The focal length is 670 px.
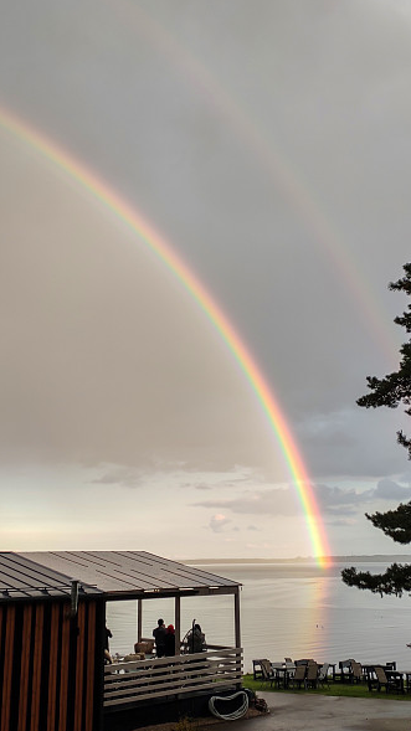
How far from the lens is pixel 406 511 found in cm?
1057

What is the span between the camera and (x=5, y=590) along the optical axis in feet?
43.0

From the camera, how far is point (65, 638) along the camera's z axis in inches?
523

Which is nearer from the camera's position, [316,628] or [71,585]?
[71,585]

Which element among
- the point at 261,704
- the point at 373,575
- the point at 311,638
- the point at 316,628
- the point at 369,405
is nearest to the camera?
the point at 373,575

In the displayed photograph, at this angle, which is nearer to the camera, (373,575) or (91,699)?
(373,575)

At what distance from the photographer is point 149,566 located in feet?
57.9

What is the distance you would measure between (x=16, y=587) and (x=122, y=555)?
5.81 m

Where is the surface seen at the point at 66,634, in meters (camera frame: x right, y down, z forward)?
(-2.81, 5.46, 13.31)

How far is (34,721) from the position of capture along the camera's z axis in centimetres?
1253

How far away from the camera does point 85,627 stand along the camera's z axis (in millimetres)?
13606

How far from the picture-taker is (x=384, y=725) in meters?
14.1

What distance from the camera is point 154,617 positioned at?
75213 millimetres

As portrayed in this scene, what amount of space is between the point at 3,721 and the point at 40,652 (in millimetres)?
1345

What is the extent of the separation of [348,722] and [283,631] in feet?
153

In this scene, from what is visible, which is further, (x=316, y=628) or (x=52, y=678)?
(x=316, y=628)

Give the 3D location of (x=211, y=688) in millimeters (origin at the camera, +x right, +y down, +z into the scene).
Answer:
(148, 7692, 15598)

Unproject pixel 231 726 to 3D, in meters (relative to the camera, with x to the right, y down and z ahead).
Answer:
(0.58, 8.01, 14.48)

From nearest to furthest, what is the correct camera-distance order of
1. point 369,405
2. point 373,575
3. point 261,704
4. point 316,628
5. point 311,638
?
point 373,575
point 369,405
point 261,704
point 311,638
point 316,628

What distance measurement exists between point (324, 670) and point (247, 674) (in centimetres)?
315

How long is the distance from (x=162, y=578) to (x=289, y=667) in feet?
28.4

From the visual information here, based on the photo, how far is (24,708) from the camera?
12458mm

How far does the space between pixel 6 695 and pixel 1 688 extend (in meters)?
0.18
